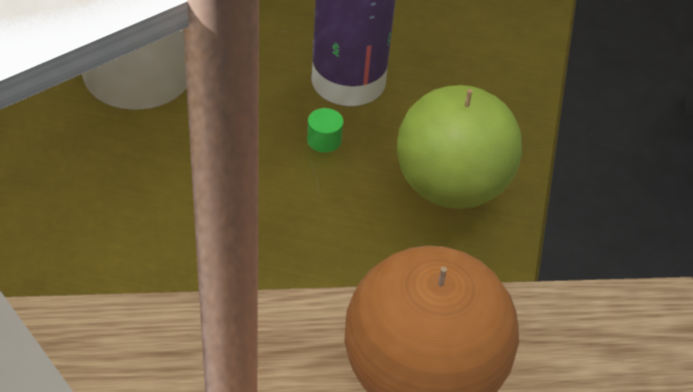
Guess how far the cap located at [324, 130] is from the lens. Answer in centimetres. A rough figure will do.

approx. 62 cm

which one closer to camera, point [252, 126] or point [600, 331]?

point [252, 126]

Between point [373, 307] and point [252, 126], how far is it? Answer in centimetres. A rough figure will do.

approx. 25 cm

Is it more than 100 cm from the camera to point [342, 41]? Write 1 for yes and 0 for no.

0

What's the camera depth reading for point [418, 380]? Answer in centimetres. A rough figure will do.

approx. 48 cm

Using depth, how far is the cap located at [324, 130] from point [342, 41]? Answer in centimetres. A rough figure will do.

approx. 5 cm

